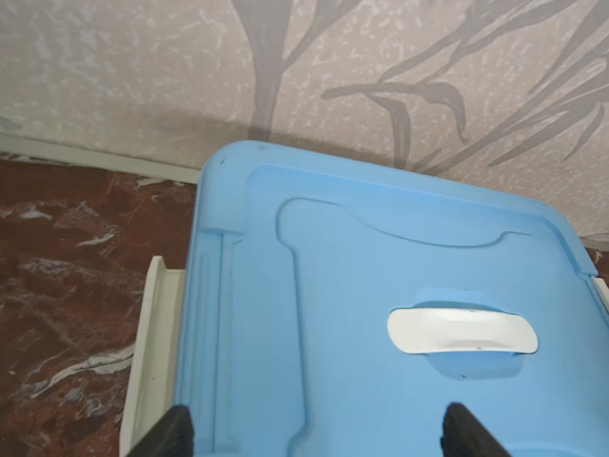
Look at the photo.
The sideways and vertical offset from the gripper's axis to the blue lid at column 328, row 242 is 0.9 centimeters to the right and 2.3 centimeters down.
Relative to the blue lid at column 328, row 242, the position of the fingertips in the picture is lower.
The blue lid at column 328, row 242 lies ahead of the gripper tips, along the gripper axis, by 13.0 centimeters.
